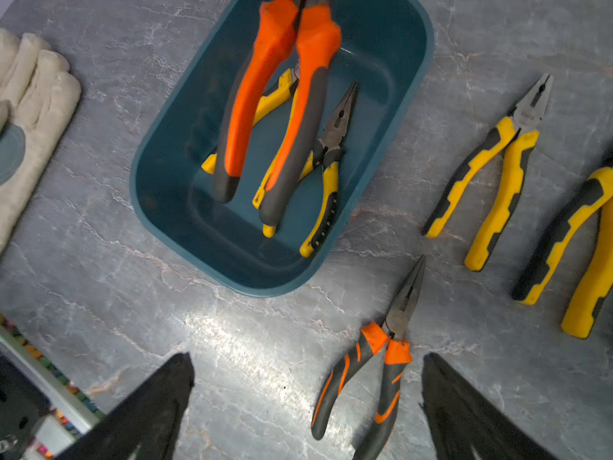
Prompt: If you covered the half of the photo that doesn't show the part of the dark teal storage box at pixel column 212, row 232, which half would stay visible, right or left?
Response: left

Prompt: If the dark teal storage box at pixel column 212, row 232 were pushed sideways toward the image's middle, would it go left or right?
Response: right

